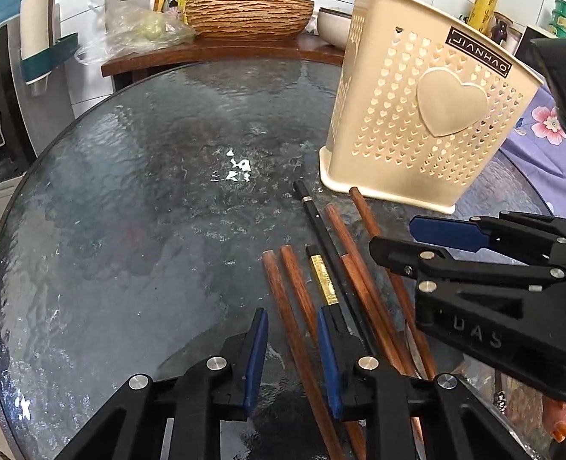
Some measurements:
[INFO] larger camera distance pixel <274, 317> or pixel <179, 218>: Pixel <179, 218>.
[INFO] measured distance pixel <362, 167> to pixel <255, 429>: 7.2 inches.
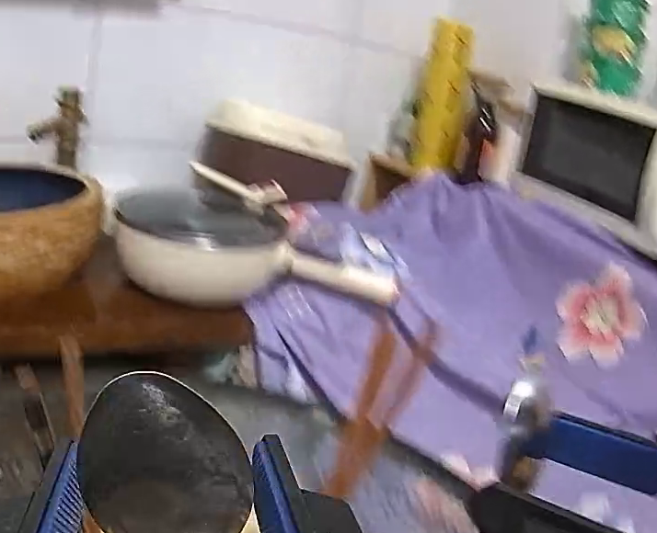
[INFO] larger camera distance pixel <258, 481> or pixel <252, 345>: Pixel <252, 345>.
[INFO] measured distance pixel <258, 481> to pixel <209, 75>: 44.9 inches.
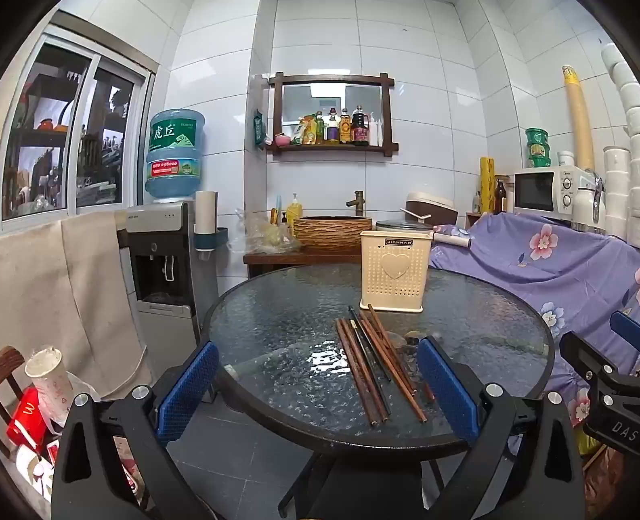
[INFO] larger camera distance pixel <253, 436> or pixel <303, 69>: Pixel <303, 69>.
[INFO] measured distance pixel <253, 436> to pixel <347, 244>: 36.8 inches.
